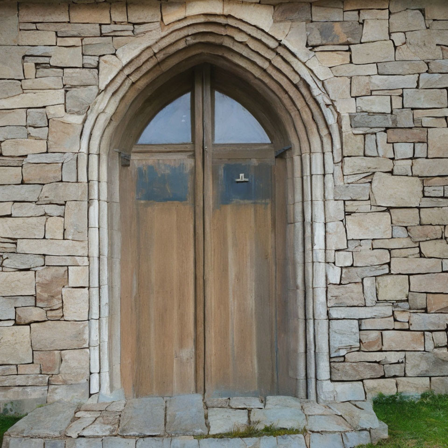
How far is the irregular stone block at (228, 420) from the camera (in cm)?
348.6
